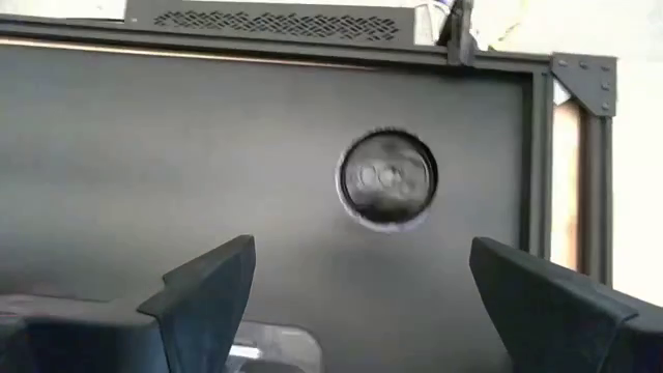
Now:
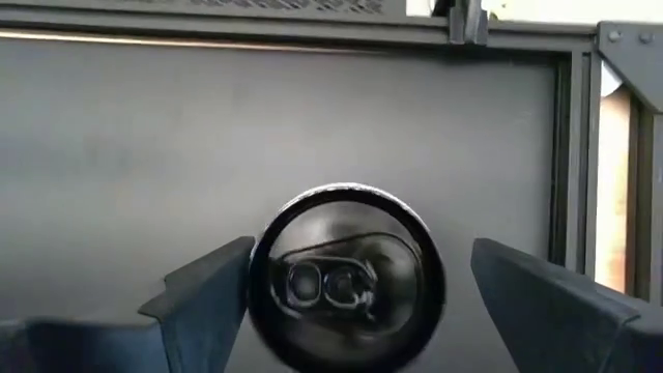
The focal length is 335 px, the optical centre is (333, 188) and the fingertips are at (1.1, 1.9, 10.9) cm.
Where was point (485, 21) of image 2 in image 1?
[473, 49]
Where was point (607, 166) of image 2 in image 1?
[561, 156]
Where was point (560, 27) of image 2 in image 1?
[525, 55]
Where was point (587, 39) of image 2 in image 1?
[544, 64]
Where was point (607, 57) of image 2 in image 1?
[558, 77]
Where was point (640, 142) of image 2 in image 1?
[585, 138]
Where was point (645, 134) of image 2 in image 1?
[589, 132]
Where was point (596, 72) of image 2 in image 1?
[550, 87]
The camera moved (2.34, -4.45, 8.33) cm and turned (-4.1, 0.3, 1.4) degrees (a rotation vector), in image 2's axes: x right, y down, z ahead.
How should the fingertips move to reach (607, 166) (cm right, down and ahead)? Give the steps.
Match in image 1: (561, 156)
Lens distortion: small
Without the rotation = (561, 156) rotated by (4.1, -0.3, -1.4) degrees = (560, 126)
Parallax in x = 560 - 607 = -47 px
Pixels from centre = 560 - 333 = 227 px
Depth = (focal length * move right - pixels from centre * move ahead) / parallax = (335 * 2.34 - 227 * 8.33) / (-47) = (783.9 - 1890.91) / (-47) = -1107.01 / (-47) = 23.6 cm
Right of the camera: about 19.6 cm
Down from the camera: about -1.6 cm
From the fingertips = (right, down, depth) - fingertips = (19.6, -1.6, 23.6) - (1.1, 1.9, 10.9) = (18.5, -3.5, 12.7) cm
Is that point where the fingertips would close? no
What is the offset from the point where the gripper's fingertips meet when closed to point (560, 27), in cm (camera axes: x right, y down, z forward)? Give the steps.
Match in image 1: (525, 55)
Lens distortion: small
Without the rotation = (525, 55) rotated by (4.1, -0.3, -1.4) degrees = (525, 22)
Parallax in x = 525 - 560 = -35 px
Pixels from centre = 525 - 333 = 192 px
Depth = (focal length * move right - pixels from centre * move ahead) / parallax = (335 * 2.34 - 192 * 8.33) / (-35) = (783.9 - 1599.36) / (-35) = -815.46 / (-35) = 23.3 cm
Right of the camera: about 16.0 cm
Down from the camera: about -11.3 cm
From the fingertips = (right, down, depth) - fingertips = (16.0, -11.3, 23.3) - (1.1, 1.9, 10.9) = (14.9, -13.2, 12.4) cm
Is that point where the fingertips would close? no
